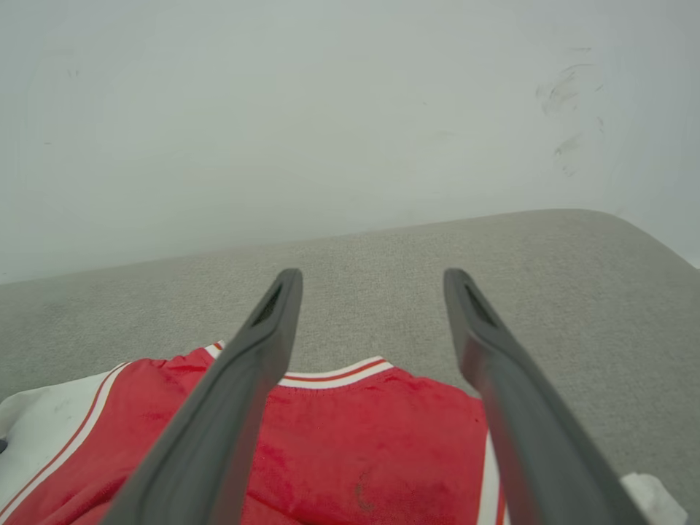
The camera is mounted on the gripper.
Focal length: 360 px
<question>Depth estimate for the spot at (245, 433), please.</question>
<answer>7.0 cm</answer>
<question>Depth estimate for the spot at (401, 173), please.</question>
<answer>60.4 cm</answer>
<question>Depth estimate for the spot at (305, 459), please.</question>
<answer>20.1 cm</answer>
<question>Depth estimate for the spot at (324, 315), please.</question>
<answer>32.9 cm</answer>
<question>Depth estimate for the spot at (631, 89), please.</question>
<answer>52.0 cm</answer>
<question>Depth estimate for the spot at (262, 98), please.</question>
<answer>54.8 cm</answer>
